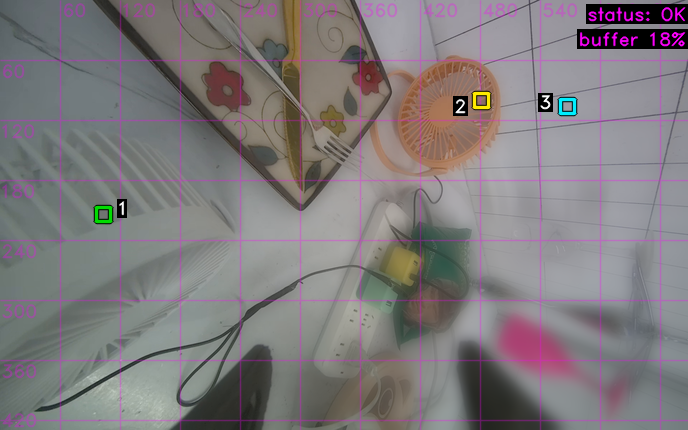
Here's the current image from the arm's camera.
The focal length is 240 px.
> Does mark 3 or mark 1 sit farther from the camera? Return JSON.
{"value": "mark 3"}
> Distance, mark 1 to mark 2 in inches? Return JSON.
{"value_in": 13.8}
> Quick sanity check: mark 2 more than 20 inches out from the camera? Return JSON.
{"value": false}
